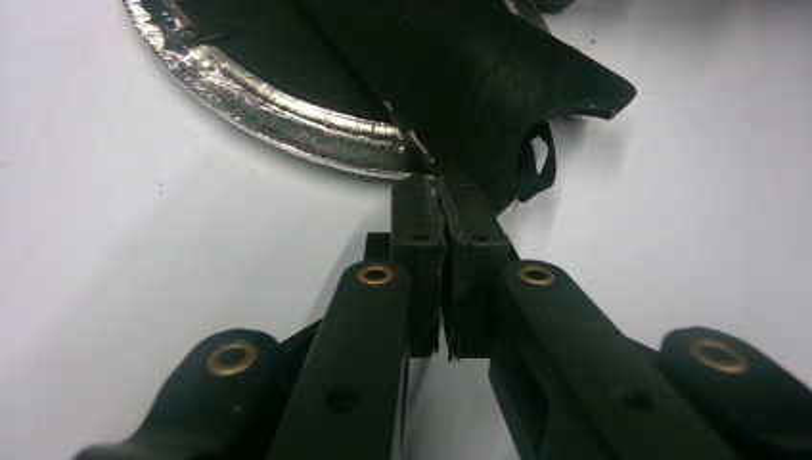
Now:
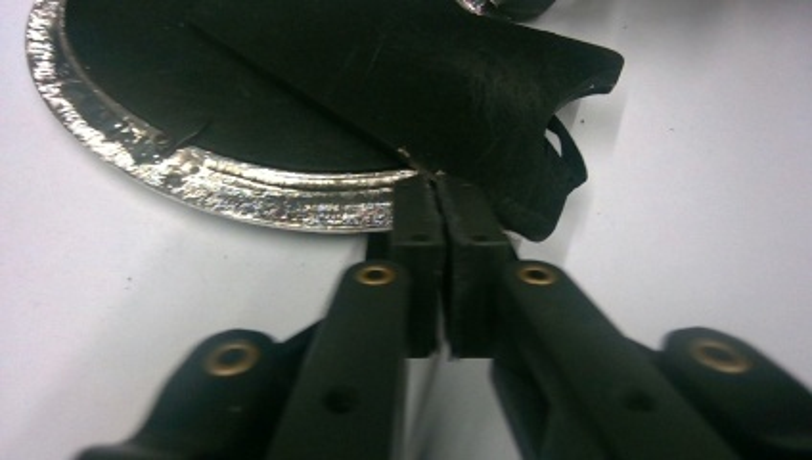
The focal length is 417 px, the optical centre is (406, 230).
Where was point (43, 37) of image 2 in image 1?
out of view
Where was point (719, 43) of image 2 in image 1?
[692, 25]
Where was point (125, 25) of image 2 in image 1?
out of view
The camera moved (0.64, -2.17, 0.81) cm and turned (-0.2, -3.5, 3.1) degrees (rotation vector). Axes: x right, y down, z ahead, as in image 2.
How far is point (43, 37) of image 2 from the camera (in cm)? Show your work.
Same point in image 1: out of view, so can't triangulate
Depth ≈ 13.0 cm
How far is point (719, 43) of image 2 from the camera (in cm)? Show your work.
Same point in image 1: (692, 25)
Lens distortion: small
Without the rotation = (692, 25) rotated by (0.2, 3.5, -3.1) degrees = (719, -3)
Disparity in y = -3 - 43 = -46 px
Pixels from centre = -3 - 230 = -233 px
Depth = (focal length * move down - pixels from centre * move ahead) / disparity = (417 * (-2.17) - (-233) * 0.81) / (-46) = (-904.89 - (-188.73)) / (-46) = -716.16 / (-46) = 15.6 cm
